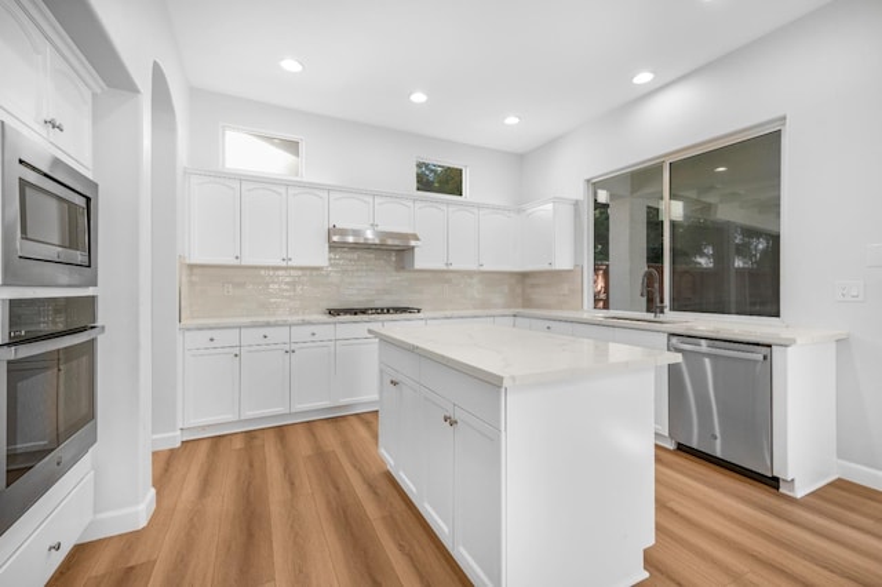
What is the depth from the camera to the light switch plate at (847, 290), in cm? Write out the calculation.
Opposite edges: (835, 290), (864, 290)
Physical size parallel to the image plane ~ 18.1 cm
Apparent size = 864 - 835 = 29 px
Focal length ~ 400 px
Depth = focal length * physical size / apparent size = 400 * 18.1 / 29 = 249.7 cm
